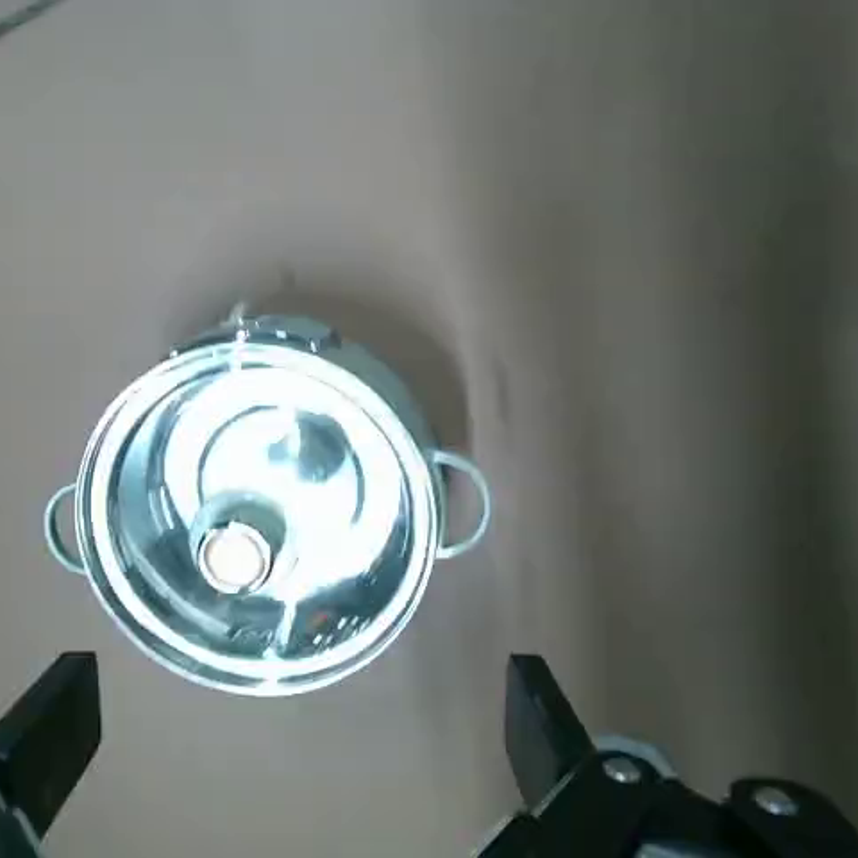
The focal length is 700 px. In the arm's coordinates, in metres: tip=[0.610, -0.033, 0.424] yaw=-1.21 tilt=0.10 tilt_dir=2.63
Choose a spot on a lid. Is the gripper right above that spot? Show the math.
Lid: pixel (256, 519)
Going straight down, the gripper lands at: (376, 426)
Offset right in the image ≈ -0.070 m
Offset up in the image ≈ -0.049 m
Image right, in the arm's axes = (cos(yaw), sin(yaw)) = (cos(-1.21), sin(-1.21)) = (0.353, -0.936)
Image up, in the arm's axes = (-sin(yaw), cos(yaw)) = (0.936, 0.353)
Move = offset right * image right + offset up * image up = -0.070 * (0.353, -0.936) + (-0.049) * (0.936, 0.353) = (-0.071, 0.048) m
Target = tip + move = (0.610, -0.033) + (-0.071, 0.048) = (0.539, 0.015) m
Length of the move = sqrt((-0.071)^2 + 0.048^2) = 0.086 m
Lined up (within 0.02 m)? 0.086 >= 0.02, so no
